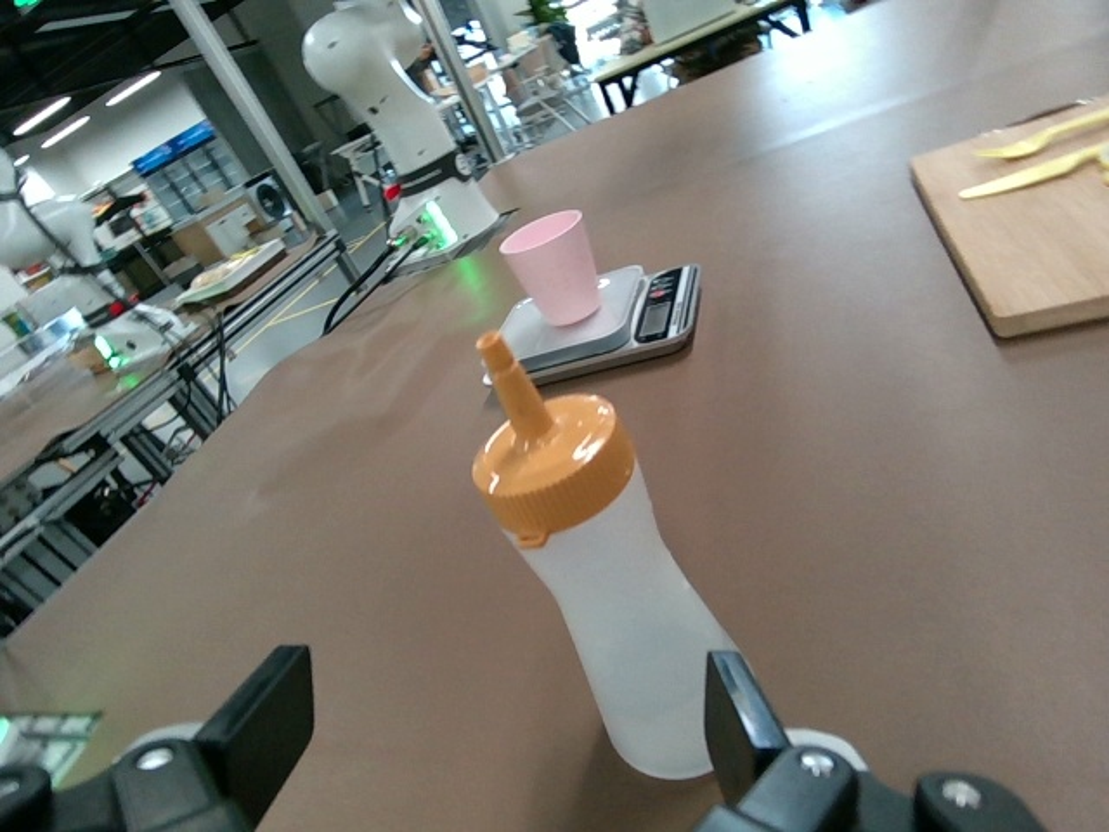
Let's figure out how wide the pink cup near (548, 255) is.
6.9 centimetres
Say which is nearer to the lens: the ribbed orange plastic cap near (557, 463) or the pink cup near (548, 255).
the ribbed orange plastic cap
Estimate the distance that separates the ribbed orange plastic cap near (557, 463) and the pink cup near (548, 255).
38.6 centimetres
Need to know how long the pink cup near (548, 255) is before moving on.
10.0 centimetres
